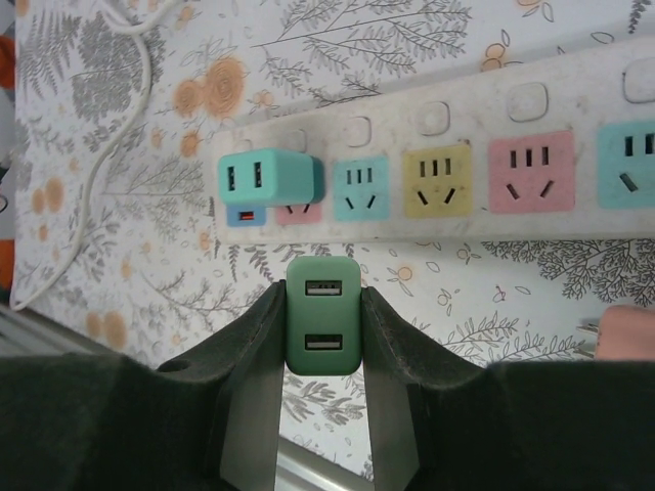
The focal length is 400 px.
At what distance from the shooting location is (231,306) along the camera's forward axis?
0.317 meters

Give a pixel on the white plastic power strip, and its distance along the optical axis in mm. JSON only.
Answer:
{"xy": [573, 96], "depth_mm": 165}

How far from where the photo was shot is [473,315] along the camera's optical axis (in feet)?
0.722

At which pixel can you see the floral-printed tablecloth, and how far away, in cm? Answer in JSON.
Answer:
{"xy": [338, 42], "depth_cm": 25.5}

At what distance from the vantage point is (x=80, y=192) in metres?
0.428

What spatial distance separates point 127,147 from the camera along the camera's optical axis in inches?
14.96

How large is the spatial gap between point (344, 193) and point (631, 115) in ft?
0.431

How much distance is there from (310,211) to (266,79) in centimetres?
11.6

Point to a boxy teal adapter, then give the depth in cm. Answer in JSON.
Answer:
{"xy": [269, 176], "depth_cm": 19.4}

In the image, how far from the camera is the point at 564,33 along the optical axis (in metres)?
0.191

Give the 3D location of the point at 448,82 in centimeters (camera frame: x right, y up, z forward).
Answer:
(5.7, 7.7, 19.2)

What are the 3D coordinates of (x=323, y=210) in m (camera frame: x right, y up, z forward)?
(-0.003, 0.019, 0.232)

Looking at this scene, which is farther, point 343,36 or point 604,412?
point 343,36

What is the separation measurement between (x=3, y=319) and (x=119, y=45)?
42.5 cm

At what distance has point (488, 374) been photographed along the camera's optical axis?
0.036m

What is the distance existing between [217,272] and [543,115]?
0.820ft

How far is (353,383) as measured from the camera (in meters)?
0.262

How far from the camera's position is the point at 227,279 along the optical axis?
0.318 m

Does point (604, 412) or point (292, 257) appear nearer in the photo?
point (604, 412)

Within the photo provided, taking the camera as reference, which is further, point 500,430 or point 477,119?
point 477,119
